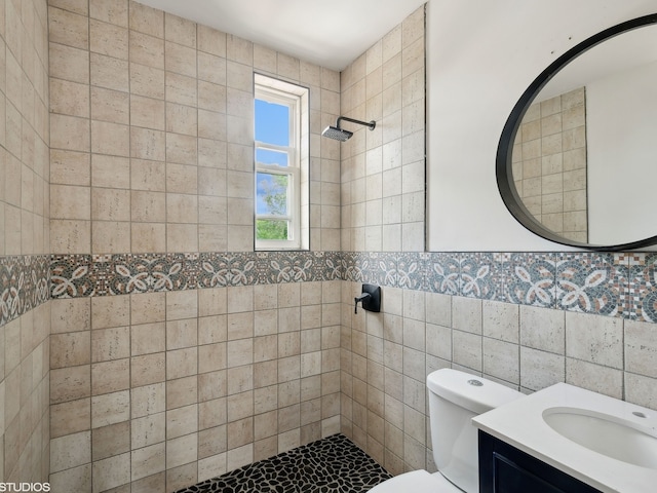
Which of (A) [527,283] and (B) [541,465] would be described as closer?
(B) [541,465]

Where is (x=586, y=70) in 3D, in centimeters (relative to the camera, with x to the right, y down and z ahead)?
(87, -60, 112)

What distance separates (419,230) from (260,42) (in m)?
1.51

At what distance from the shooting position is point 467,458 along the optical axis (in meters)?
1.22

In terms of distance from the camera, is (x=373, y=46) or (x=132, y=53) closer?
(x=132, y=53)

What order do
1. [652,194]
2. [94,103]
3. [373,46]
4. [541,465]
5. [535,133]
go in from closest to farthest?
[541,465]
[652,194]
[535,133]
[94,103]
[373,46]

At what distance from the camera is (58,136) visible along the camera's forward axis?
1.56 meters

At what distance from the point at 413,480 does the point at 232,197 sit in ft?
5.40

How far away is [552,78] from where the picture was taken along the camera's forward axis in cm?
121

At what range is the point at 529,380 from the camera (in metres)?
1.28

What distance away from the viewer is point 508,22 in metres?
1.35

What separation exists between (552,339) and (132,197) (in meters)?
1.99

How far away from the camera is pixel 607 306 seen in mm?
1082

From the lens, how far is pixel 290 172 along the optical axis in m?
2.30

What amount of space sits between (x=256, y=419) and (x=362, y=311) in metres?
0.93

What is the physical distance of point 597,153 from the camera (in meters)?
1.10

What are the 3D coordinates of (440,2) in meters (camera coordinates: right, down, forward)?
(0.56, -1.21, 1.64)

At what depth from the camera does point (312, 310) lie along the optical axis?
2248 millimetres

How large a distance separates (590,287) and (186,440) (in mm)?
2036

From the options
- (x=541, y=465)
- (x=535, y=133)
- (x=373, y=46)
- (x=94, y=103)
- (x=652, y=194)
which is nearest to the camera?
(x=541, y=465)

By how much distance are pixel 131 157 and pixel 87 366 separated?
3.46 ft

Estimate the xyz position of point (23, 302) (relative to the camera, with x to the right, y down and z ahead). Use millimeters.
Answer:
(-1050, 192, 1139)

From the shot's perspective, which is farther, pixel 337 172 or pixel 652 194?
pixel 337 172
